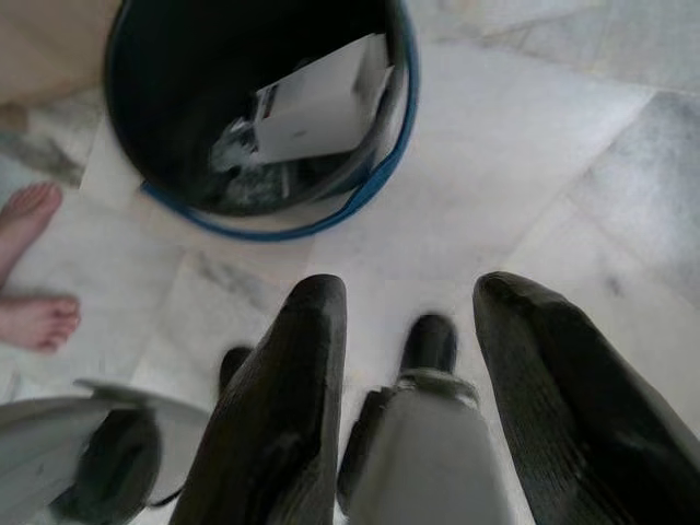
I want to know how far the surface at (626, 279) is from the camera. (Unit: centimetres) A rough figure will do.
It's roughly 61 cm from the lens.

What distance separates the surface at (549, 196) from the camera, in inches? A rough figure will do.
That's 24 in.

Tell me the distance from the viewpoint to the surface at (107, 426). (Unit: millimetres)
About 312 mm.

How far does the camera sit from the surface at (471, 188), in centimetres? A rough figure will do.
Around 63 cm.

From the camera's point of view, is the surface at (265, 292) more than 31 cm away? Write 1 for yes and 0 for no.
1

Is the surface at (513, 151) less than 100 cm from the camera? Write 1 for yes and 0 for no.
1

